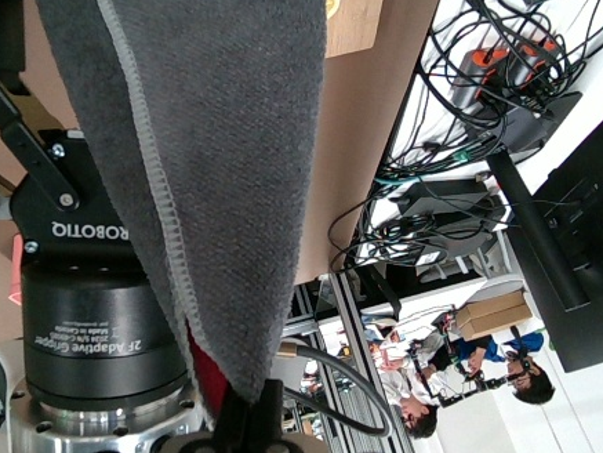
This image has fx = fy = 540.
<question>is pixel <537, 194> more distant from the lens than pixel <464, 116>
(Y/N)</question>
<answer>Y</answer>
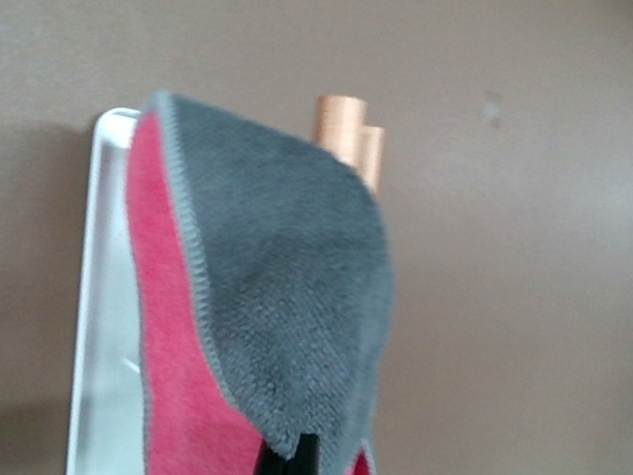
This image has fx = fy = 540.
<question>is pixel <241, 274> more distant from the lens than pixel <551, 55>
(Y/N)</question>
<answer>N</answer>
